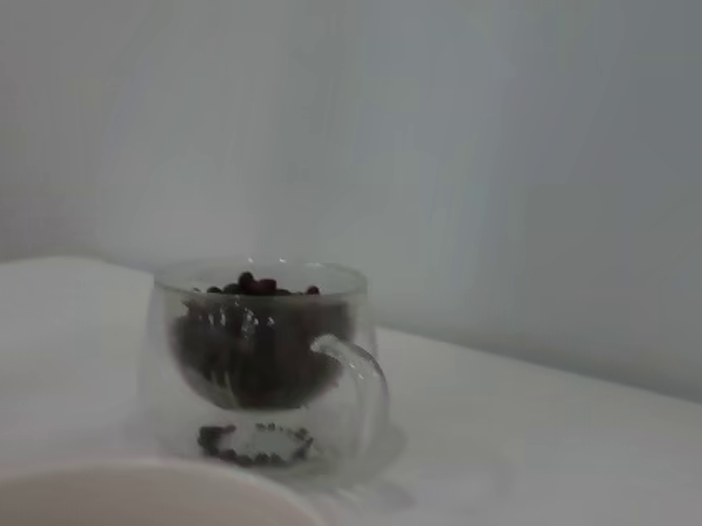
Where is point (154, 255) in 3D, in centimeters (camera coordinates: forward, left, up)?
(76.5, 15.0, 0.6)

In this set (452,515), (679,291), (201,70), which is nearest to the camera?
(452,515)

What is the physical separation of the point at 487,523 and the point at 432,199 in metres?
0.234

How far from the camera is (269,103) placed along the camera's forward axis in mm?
671

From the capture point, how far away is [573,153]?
0.527 m

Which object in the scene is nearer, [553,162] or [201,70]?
[553,162]

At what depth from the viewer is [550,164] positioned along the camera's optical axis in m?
0.537

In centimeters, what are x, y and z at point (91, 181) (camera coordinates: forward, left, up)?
(79.2, 20.6, 6.5)

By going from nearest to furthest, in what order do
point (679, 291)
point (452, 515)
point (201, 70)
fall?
point (452, 515), point (679, 291), point (201, 70)

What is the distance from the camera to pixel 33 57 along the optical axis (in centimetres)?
79.9

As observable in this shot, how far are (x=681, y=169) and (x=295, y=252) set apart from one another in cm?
27.8

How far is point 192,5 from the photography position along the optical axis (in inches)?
27.11

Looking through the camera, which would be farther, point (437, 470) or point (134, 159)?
point (134, 159)

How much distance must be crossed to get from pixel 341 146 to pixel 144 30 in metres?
0.186

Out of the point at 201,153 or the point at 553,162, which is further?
the point at 201,153

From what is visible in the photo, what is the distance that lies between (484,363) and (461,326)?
3.0cm

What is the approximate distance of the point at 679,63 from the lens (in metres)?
0.483

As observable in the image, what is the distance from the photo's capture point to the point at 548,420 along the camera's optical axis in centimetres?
52.0

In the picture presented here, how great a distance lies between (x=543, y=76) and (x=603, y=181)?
0.063 metres

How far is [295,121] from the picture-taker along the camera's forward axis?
2.176ft

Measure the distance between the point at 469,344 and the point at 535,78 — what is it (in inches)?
6.99

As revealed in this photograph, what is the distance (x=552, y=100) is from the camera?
528 mm

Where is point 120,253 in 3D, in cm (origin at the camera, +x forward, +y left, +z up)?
(78.9, 18.3, 0.7)
